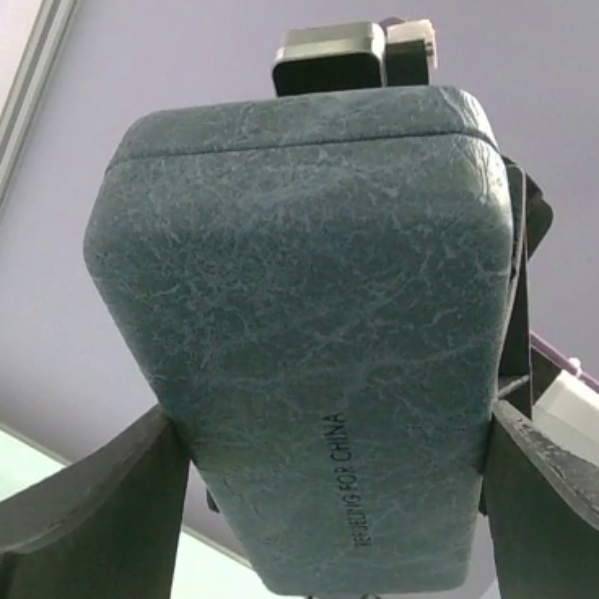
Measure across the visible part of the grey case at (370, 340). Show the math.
Actual span ≈ 6.4 cm
Endpoints: (130, 348), (503, 336)
Apparent span = √((503 − 130)² + (348 − 336)²) = 373 px
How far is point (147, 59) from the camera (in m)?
0.82
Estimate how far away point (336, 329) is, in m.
0.10
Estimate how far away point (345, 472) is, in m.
0.14
